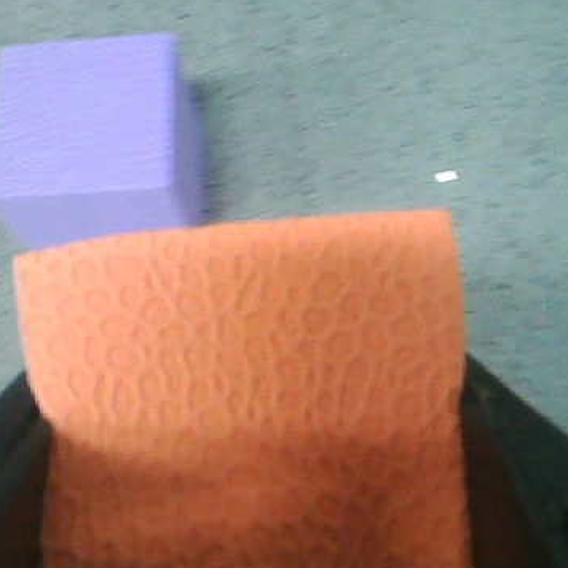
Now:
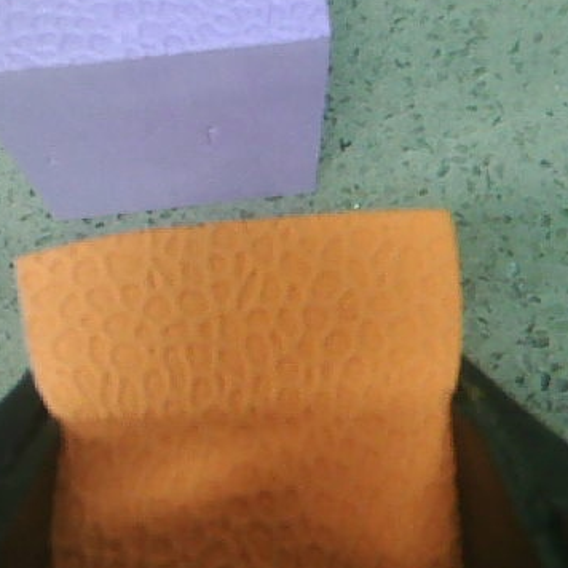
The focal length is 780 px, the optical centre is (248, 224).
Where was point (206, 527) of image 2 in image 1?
moved
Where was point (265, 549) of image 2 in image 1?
moved
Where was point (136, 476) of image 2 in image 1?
moved
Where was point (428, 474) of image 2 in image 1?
moved
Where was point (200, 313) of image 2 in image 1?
moved
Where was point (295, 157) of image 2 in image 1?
hidden
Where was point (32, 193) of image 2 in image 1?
hidden
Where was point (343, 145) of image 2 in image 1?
hidden
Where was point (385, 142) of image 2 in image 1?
hidden
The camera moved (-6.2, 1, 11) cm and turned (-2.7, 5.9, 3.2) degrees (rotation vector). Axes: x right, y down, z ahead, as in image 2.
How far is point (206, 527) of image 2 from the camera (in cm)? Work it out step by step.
In image 1: it moved, so can't triangulate
Depth by eye ≈ 9.3 cm
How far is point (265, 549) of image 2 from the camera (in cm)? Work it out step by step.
In image 1: it moved, so can't triangulate
Depth by eye ≈ 9.2 cm
